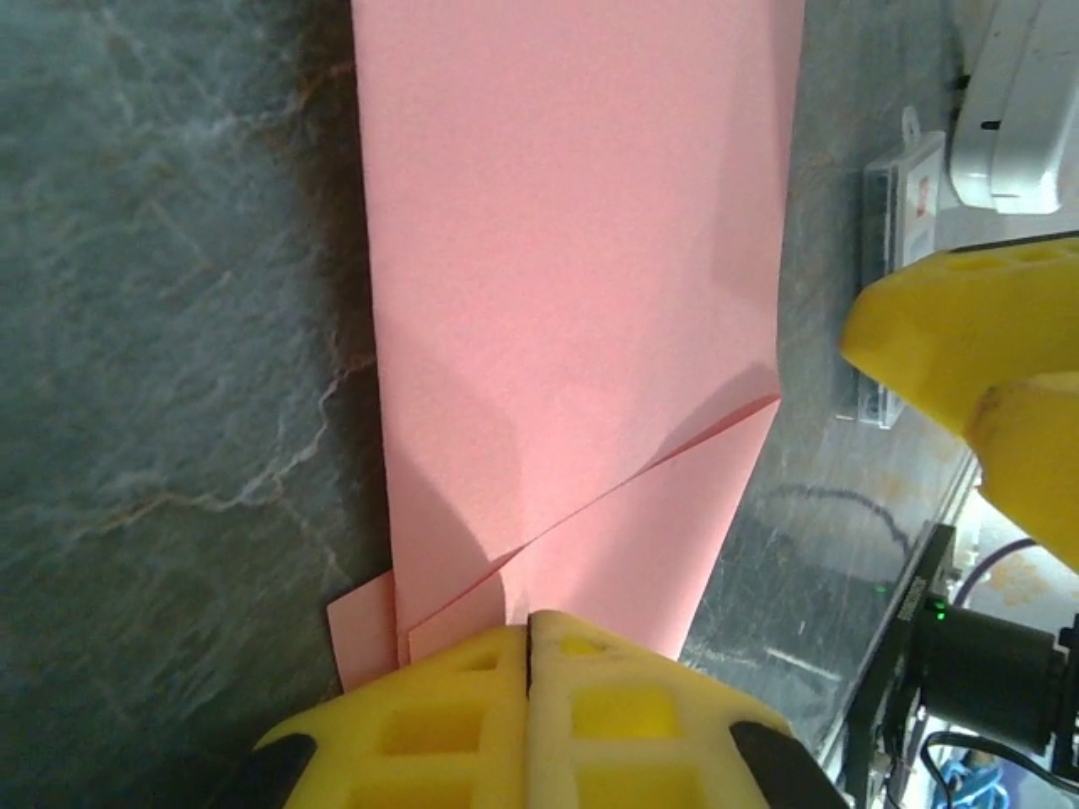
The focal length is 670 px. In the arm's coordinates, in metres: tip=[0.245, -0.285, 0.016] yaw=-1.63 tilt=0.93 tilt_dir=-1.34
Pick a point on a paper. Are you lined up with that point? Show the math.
Paper: pixel (575, 160)
Spot straight below the gripper: (515, 640)
Gap right in the picture: about 0.013 m
Gap up in the picture: about 0.067 m
Picture right, in the arm's axes = (cos(yaw), sin(yaw)) = (cos(-1.63), sin(-1.63)) = (-0.059, -0.998)
Picture up, in the arm's axes = (-sin(yaw), cos(yaw)) = (0.998, -0.059)
Move = gap right * picture right + gap up * picture up = 0.013 * (-0.059, -0.998) + 0.067 * (0.998, -0.059) = (0.066, -0.017) m
Target = tip + move = (0.245, -0.285) + (0.066, -0.017) = (0.311, -0.302) m
Distance to move = sqrt(0.066^2 + (-0.017)^2) = 0.068 m
Lined up (within 0.02 m)? 0.068 >= 0.02, so no
